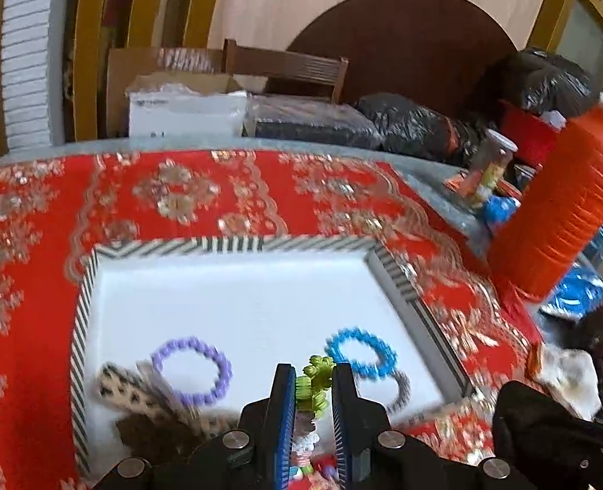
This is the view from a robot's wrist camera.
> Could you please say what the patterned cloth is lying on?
The table
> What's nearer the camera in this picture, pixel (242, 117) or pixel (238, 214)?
pixel (238, 214)
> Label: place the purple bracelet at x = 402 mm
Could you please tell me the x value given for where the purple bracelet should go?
402 mm
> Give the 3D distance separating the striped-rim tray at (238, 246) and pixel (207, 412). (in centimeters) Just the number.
17.9
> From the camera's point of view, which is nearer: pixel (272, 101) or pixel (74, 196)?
pixel (74, 196)
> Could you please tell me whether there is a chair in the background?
Yes, there is.
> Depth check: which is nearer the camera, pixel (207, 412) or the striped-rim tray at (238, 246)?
pixel (207, 412)
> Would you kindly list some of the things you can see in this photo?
Beaded bracelets, a tray, a red cloth, a table, a chair, a jar, black plastic bags and gripper jaws
